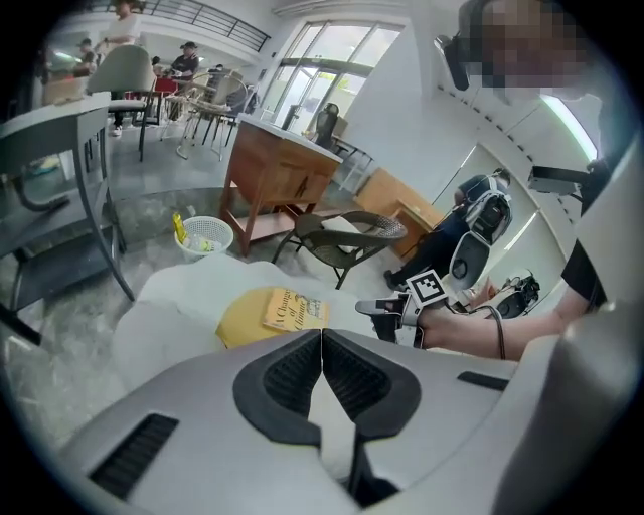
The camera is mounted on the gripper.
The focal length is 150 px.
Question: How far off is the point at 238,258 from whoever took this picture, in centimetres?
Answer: 96.4 cm

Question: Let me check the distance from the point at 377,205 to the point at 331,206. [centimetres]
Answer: 132.1 cm

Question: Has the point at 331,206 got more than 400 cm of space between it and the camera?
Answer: No

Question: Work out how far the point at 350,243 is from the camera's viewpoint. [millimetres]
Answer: 618 mm

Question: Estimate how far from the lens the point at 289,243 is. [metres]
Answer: 1.333 m

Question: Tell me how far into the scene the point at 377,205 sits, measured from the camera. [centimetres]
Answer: 281.1 cm

